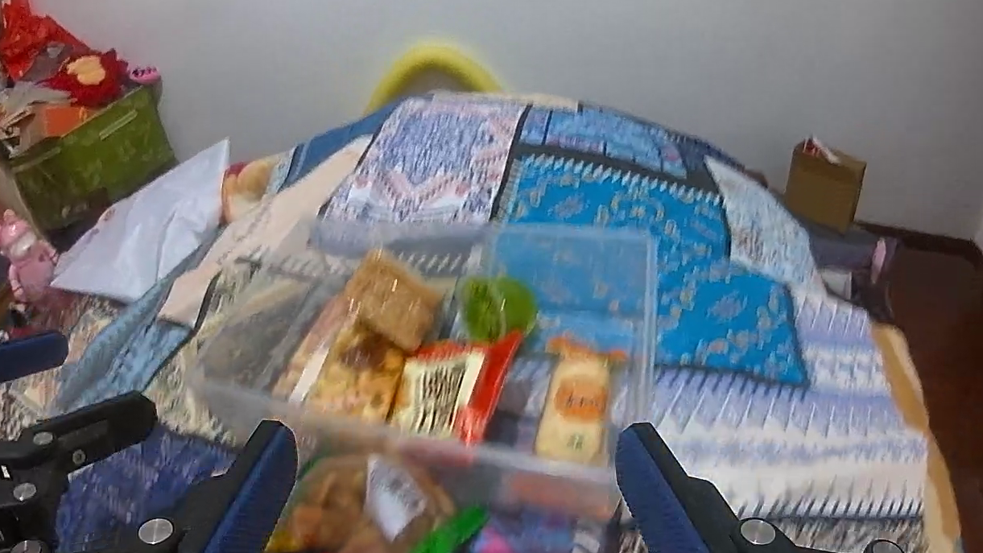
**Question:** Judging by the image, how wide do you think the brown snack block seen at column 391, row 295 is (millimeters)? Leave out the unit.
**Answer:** 58

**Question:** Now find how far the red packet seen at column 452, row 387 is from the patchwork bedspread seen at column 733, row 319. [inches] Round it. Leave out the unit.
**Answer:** 9

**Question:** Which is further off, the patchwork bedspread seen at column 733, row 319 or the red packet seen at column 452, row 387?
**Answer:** patchwork bedspread

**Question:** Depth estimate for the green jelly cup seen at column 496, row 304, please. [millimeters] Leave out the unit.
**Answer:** 302

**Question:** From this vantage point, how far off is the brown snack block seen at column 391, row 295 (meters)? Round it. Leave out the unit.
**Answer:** 0.29

